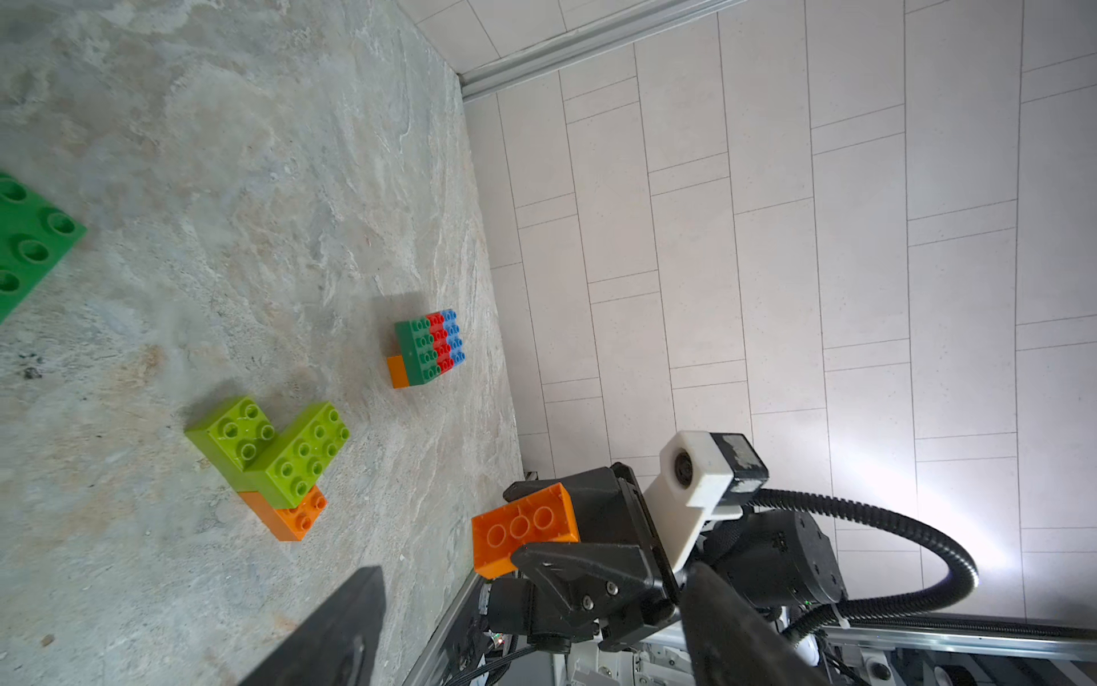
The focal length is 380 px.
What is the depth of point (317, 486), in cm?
30.0
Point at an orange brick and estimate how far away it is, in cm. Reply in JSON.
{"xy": [287, 522], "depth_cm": 25.4}
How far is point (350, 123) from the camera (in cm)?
38.5
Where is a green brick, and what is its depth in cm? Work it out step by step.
Location: (287, 467)
Edge pixels: (280, 435), (318, 476)
Span in the image = √((318 - 280)² + (476 - 435)²) = 56 px
True span ≈ 3.5 cm
Depth = focal length · true span / span in the image = 380 · 3.5 / 56 = 23.8 cm
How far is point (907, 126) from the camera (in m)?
0.54
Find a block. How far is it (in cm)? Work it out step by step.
Location: (539, 518)
Edge pixels: (473, 552), (573, 511)
Span in the image = √((573 - 473)² + (552 - 511)²) = 108 px
True span ≈ 6.4 cm
Depth = focal length · true span / span in the image = 380 · 6.4 / 108 = 22.5 cm
